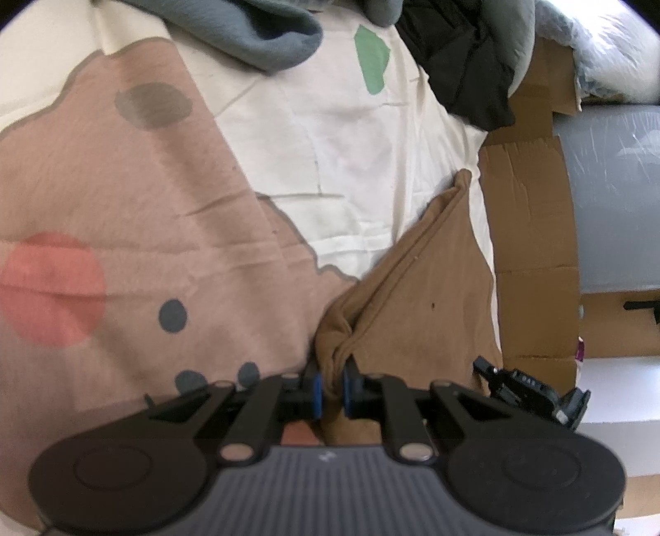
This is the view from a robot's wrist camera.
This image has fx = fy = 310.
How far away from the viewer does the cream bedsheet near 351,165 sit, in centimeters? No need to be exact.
16 centimeters.
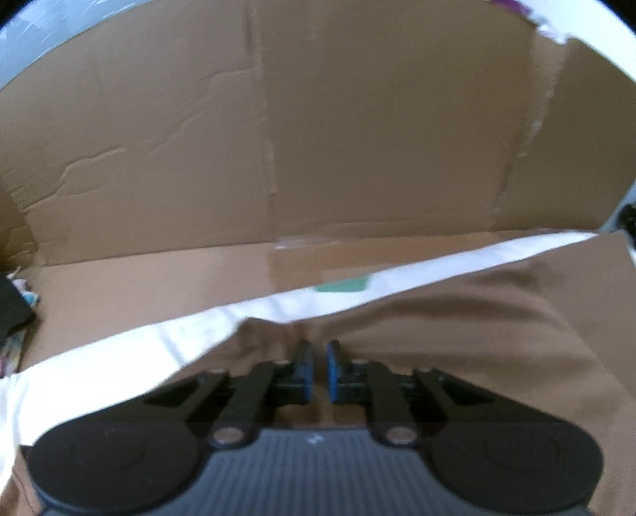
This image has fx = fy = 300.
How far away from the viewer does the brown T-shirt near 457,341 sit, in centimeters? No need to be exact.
15 centimeters.
